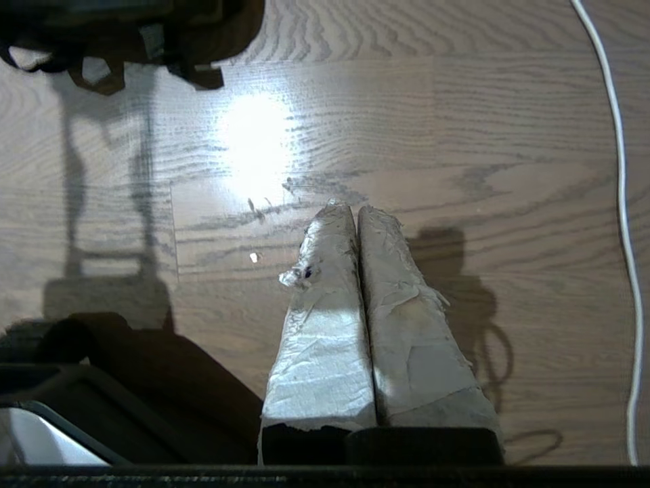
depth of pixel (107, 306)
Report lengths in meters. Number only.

0.549

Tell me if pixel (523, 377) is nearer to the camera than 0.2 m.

Nope.

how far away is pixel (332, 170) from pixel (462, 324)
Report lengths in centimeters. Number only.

24.9

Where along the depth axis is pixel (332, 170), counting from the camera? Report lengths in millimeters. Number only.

525

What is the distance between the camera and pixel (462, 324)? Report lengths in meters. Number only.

0.546

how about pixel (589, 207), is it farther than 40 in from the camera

Nope.

